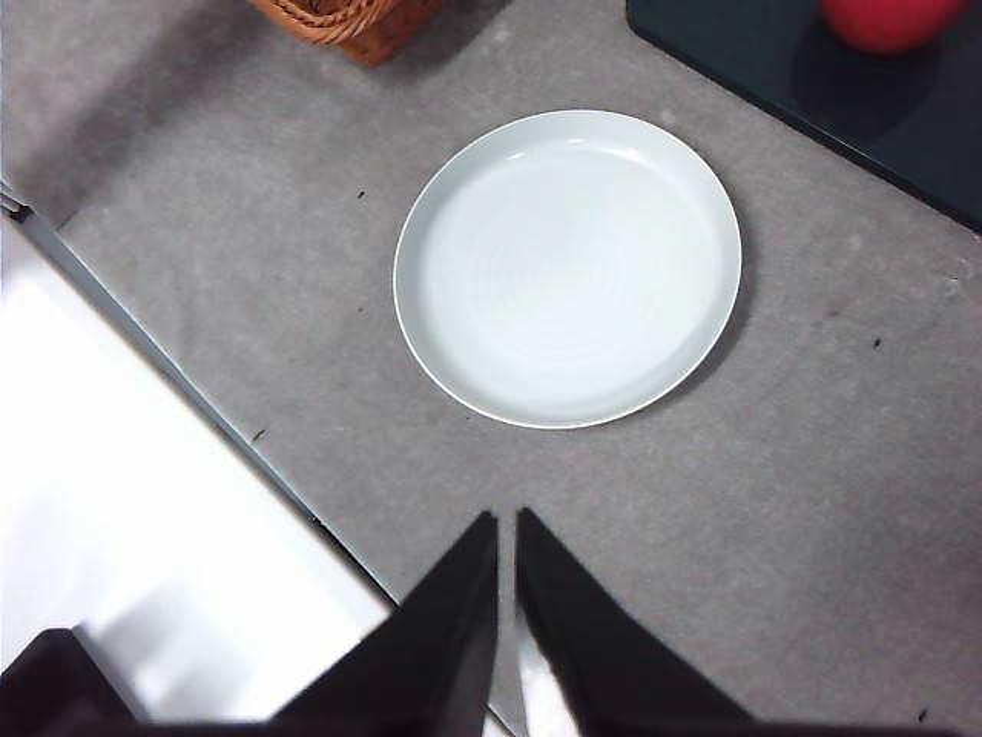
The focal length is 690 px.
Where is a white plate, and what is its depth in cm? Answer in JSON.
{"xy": [568, 272], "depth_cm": 38.0}
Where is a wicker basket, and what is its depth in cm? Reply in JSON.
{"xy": [370, 29], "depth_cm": 41.0}
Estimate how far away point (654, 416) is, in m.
0.351
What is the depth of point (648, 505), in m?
0.339
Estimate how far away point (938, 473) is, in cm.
31.8
